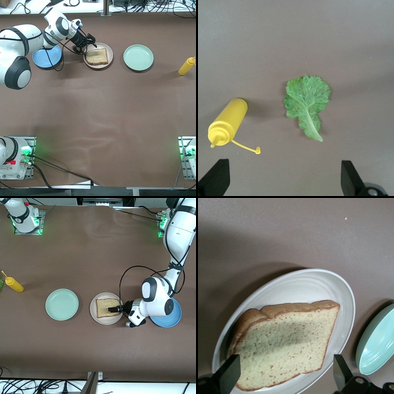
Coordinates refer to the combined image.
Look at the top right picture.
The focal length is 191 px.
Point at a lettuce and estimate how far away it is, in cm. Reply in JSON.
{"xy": [308, 101], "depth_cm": 46.6}
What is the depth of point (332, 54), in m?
0.453
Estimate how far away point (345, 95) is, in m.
0.490
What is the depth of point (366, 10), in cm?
42.6
